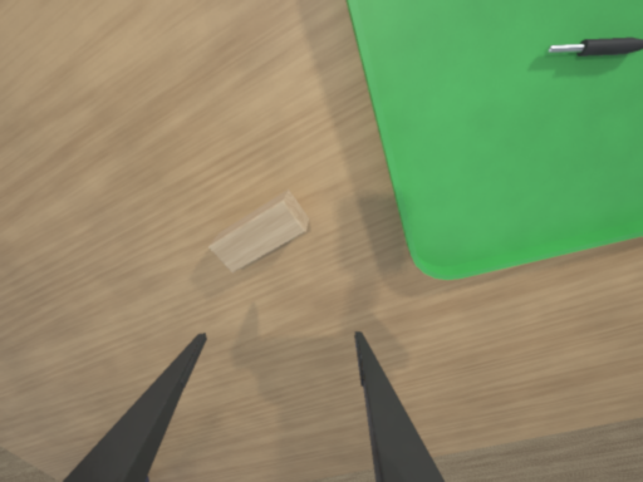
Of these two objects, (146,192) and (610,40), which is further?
(146,192)

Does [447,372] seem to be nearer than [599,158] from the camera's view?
No

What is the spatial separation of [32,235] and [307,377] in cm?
28.2

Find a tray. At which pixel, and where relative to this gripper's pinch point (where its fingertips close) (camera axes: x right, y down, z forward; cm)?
[505,127], offset (13.9, -12.3, 3.1)

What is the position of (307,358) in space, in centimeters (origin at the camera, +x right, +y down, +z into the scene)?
(-1.5, 12.0, 30.2)

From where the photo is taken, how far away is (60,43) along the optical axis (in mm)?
183

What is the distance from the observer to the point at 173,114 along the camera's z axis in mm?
199

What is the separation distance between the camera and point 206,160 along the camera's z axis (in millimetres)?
212

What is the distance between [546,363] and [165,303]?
1.215ft

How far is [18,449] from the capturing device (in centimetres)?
42.3

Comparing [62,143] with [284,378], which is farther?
[284,378]

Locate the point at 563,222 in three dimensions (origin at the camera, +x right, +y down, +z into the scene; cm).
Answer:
(17.7, -1.3, 21.6)

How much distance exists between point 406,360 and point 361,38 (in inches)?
10.80

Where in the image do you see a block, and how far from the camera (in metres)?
(260, 231), 0.208 metres

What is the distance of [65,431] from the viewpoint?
0.393m

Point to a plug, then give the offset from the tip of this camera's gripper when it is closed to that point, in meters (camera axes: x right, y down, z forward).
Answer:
[599,47], offset (0.173, -0.155, 0.002)

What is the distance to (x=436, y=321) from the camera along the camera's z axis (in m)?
0.270

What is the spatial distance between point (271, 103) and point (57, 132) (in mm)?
156

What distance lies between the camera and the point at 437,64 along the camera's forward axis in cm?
17.5

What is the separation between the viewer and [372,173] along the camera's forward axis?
21.0cm
